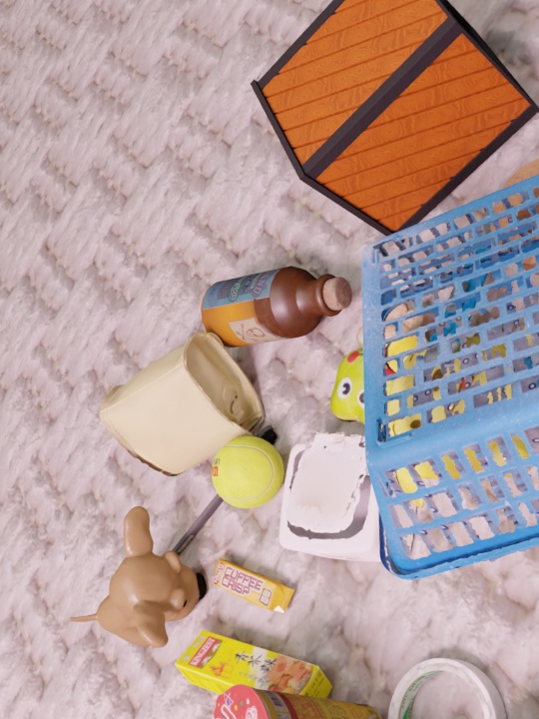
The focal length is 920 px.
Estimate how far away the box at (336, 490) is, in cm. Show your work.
Edges: (329, 432), (329, 558)
Real span ≈ 10.3 cm
Span in the image = 558 - 432 = 126 px
Depth = focal length * real span / span in the image = 920 * 10.3 / 126 = 75.2 cm
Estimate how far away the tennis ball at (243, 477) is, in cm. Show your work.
Edges: (211, 472), (285, 472)
Real span ≈ 6.8 cm
Span in the image = 285 - 211 = 74 px
Depth = focal length * real span / span in the image = 920 * 6.8 / 74 = 84.5 cm
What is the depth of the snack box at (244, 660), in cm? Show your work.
Edges: (182, 653), (328, 698)
Real span ≈ 12.9 cm
Span in the image = sqrt((328 - 182)^2 + (698 - 653)^2) = 153 px
Depth = focal length * real span / span in the image = 920 * 12.9 / 153 = 77.6 cm
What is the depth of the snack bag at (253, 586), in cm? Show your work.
Edges: (214, 570), (290, 602)
Real span ≈ 7.4 cm
Span in the image = sqrt((290 - 214)^2 + (602 - 570)^2) = 82 px
Depth = focal length * real span / span in the image = 920 * 7.4 / 82 = 83.0 cm
